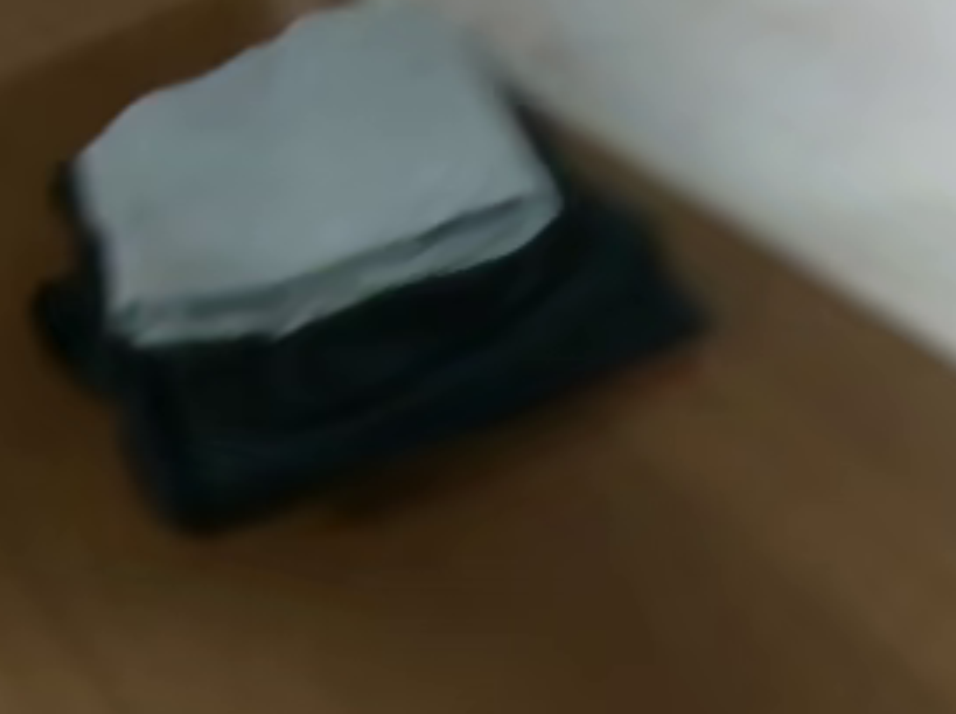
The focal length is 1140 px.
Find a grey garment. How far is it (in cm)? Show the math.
Location: (320, 176)
Endpoints: (102, 244), (501, 103)
Apparent span = √((501 - 102)² + (244 - 103)²) = 423 px
Physical span ≈ 20.0 cm
Distance from the camera = focal length · physical span / apparent span = 1140 · 20.0 / 423 = 53.9 cm
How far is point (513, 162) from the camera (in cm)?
52.5
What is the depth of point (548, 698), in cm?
43.7
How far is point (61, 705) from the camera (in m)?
0.443
